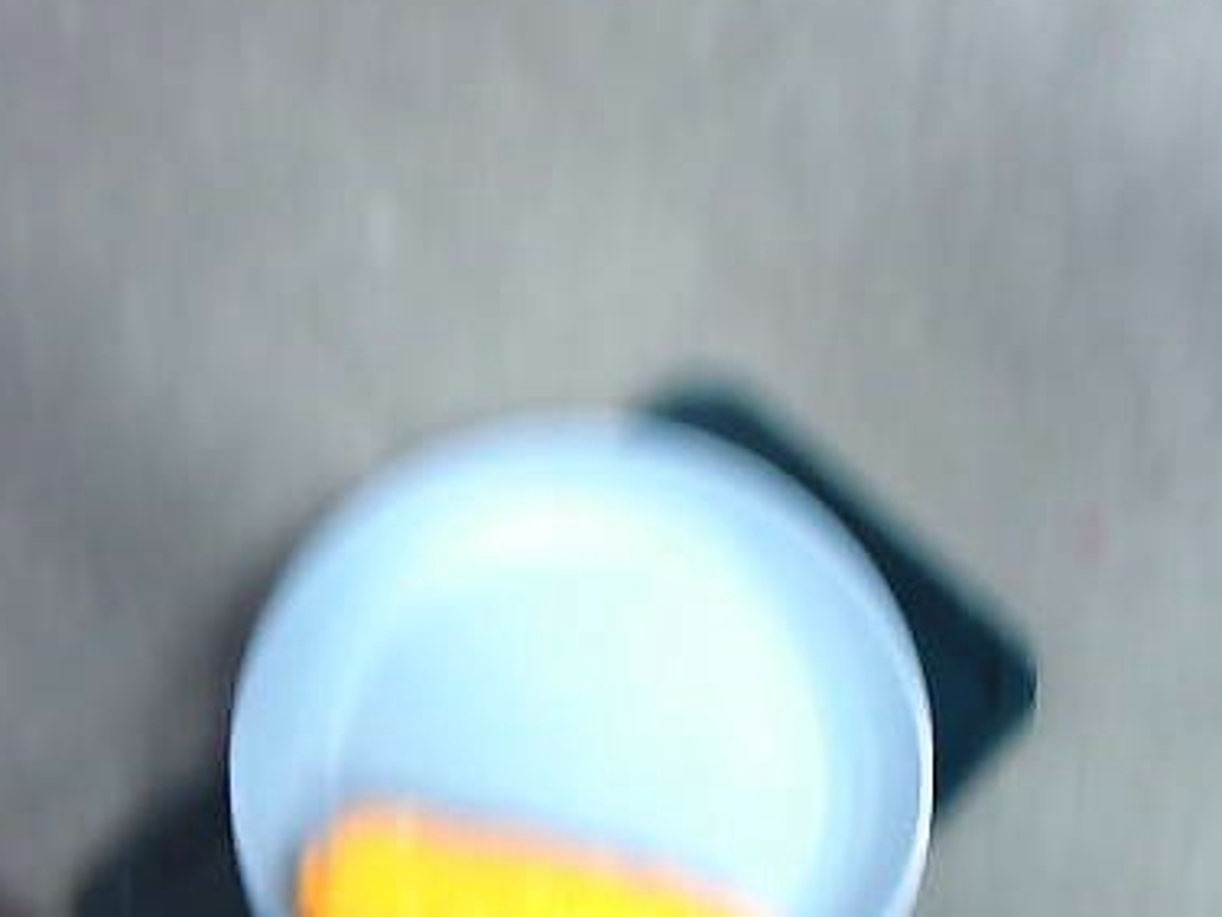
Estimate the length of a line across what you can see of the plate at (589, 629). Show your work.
Physical span ≈ 20.5 cm
Edges: (244, 873), (908, 634)
Span in the image = sqrt((908 - 244)^2 + (873 - 634)^2) = 706 px
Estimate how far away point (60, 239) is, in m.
0.510
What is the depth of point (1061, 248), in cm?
57.3
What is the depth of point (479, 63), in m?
0.568
